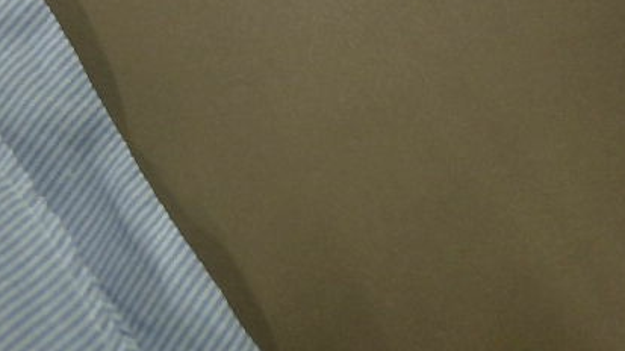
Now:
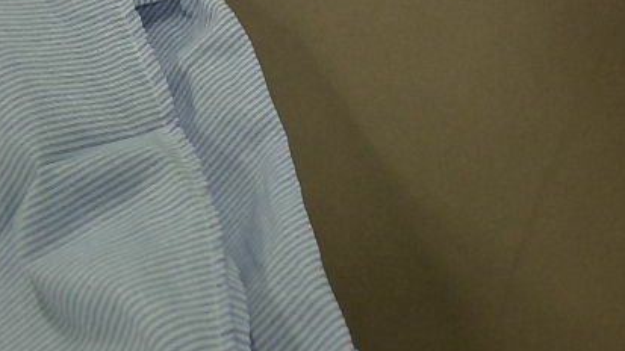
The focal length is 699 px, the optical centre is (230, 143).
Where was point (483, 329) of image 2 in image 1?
out of view
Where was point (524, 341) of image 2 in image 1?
out of view
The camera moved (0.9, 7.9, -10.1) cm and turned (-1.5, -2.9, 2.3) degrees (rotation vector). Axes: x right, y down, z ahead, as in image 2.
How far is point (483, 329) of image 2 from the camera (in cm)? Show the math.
Same point in image 1: out of view, so can't triangulate
Depth by eye ≈ 23.8 cm
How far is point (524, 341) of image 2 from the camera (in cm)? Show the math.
Same point in image 1: out of view, so can't triangulate
Depth by eye ≈ 23.5 cm
